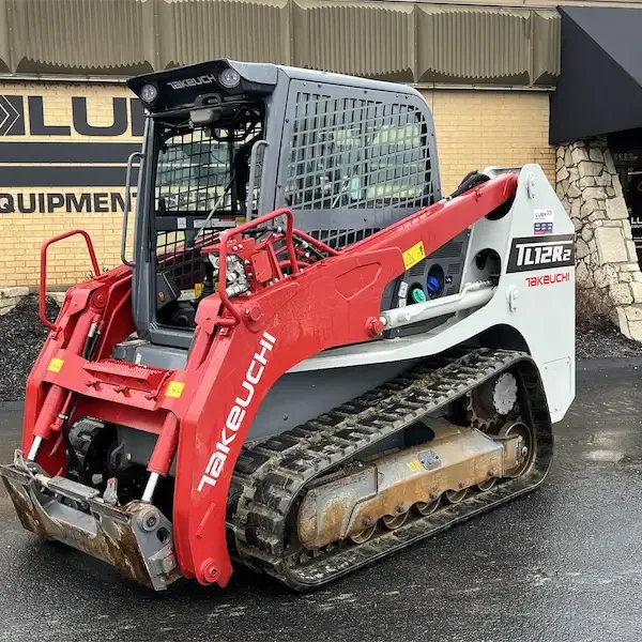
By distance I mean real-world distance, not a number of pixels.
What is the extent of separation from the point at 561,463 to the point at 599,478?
377mm

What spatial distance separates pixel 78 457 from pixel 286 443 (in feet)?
4.24

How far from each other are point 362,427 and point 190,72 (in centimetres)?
204

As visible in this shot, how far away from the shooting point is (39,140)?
955 centimetres

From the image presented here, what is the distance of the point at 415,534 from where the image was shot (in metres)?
4.41

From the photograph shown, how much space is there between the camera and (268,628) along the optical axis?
3.58 m

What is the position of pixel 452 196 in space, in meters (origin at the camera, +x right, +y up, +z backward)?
(0.81, 0.77, -4.96)

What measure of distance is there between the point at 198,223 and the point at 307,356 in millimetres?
1286

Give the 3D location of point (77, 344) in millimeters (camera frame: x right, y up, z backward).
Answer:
(-1369, -129, -4496)

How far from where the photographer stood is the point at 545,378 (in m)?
5.48

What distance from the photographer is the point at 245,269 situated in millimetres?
3738

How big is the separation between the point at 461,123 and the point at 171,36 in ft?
13.1

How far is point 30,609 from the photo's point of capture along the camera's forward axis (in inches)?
149

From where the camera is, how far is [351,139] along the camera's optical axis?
4.56 meters

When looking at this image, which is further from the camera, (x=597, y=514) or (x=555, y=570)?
(x=597, y=514)

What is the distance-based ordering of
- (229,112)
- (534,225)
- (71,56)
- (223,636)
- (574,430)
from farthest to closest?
1. (71,56)
2. (574,430)
3. (534,225)
4. (229,112)
5. (223,636)

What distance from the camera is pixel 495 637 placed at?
3482 millimetres

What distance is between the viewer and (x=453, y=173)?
11.0 metres

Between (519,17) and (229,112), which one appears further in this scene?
(519,17)

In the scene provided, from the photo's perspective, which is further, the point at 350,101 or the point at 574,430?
the point at 574,430

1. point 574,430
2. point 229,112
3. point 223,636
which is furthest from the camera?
point 574,430

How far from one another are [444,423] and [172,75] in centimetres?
261

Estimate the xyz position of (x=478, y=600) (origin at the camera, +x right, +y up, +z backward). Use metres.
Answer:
(0.75, -1.34, -3.82)
